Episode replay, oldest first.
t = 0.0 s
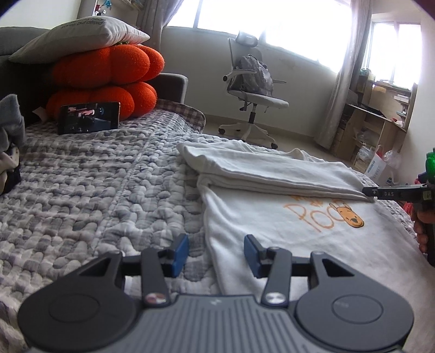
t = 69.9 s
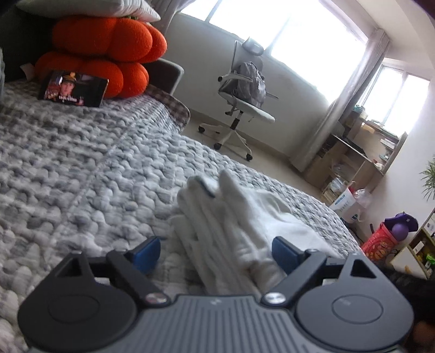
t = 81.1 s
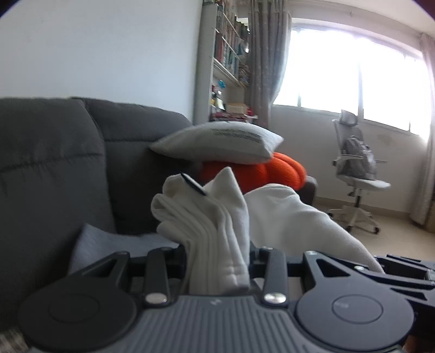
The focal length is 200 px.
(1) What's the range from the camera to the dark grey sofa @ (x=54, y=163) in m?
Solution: 0.327 m
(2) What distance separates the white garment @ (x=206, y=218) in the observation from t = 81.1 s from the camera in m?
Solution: 0.114 m
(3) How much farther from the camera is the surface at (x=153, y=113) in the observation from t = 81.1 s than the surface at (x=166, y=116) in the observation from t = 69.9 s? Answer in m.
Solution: 0.097 m
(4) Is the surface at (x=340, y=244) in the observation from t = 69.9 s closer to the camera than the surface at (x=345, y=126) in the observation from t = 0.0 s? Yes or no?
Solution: yes
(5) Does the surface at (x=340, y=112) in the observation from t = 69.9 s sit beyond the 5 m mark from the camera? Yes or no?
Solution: no
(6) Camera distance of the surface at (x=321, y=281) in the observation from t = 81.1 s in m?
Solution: 0.066 m
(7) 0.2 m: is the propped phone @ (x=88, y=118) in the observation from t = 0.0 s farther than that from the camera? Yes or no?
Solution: yes
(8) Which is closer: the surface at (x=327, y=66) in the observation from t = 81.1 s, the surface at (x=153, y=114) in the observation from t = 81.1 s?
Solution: the surface at (x=153, y=114) in the observation from t = 81.1 s
